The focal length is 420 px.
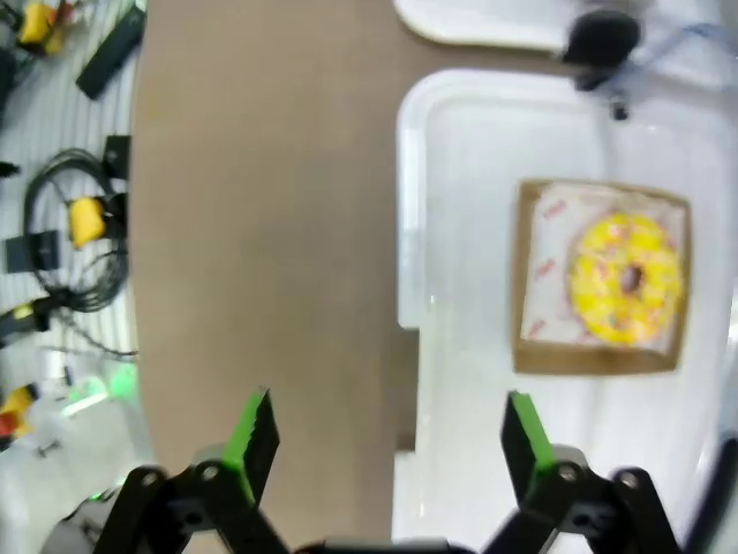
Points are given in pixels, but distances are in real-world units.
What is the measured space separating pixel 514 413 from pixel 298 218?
0.772 feet

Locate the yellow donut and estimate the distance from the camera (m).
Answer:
(629, 278), 0.256 m

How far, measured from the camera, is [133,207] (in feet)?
1.08

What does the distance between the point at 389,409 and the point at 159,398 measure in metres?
0.21

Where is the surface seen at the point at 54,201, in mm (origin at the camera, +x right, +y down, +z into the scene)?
(-475, -128, 493)

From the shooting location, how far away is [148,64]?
31.4 centimetres

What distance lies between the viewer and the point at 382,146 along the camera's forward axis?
0.980 ft

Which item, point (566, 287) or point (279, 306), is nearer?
point (566, 287)

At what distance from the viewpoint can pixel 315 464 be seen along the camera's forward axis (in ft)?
1.11

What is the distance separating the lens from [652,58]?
240mm

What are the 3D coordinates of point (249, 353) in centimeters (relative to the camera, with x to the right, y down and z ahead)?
(-9.9, 5.5, 33.1)

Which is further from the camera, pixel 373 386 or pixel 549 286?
pixel 373 386

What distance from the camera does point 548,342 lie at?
0.29 m

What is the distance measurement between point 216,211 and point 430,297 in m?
0.18

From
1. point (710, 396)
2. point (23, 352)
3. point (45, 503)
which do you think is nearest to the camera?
point (710, 396)

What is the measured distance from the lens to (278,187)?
0.31 meters

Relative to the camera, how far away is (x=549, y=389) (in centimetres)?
29.9

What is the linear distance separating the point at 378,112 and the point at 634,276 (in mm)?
223
